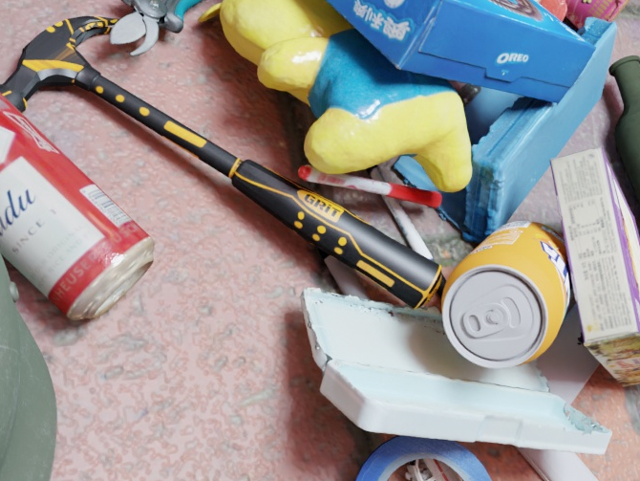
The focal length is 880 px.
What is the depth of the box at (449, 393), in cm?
58.4
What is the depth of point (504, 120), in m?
0.699
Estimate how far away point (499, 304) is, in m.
0.574
